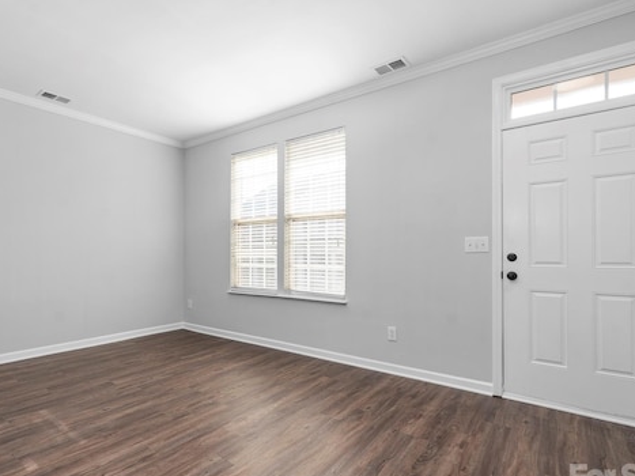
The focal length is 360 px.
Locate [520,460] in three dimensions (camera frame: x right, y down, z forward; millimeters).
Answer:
(1114, 1248, 2104)

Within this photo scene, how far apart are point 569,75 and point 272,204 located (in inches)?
118

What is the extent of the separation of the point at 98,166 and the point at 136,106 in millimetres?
943

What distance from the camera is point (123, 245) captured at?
15.0ft

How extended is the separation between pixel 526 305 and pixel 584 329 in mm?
368

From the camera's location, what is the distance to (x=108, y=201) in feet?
14.5

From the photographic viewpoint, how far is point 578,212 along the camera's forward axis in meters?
2.88

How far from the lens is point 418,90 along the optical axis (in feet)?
11.6

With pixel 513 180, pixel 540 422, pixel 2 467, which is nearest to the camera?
pixel 2 467

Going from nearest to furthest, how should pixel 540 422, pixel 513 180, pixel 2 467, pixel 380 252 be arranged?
pixel 2 467, pixel 540 422, pixel 513 180, pixel 380 252

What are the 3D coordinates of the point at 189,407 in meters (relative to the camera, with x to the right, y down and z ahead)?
(-0.98, 1.29, 2.57)

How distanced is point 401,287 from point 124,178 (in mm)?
3796

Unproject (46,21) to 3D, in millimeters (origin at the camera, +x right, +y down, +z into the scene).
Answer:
(-2009, -1603, 2504)

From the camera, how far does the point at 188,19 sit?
2.62 m

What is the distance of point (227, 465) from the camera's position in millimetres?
1864

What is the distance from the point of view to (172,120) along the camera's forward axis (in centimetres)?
453

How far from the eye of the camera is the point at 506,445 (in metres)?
2.26

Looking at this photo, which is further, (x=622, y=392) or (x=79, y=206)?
(x=79, y=206)

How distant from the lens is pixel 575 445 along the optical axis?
2.31 meters

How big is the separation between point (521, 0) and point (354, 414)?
3.11 m

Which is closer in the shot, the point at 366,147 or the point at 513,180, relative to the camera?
the point at 513,180

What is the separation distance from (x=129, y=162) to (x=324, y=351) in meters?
3.57
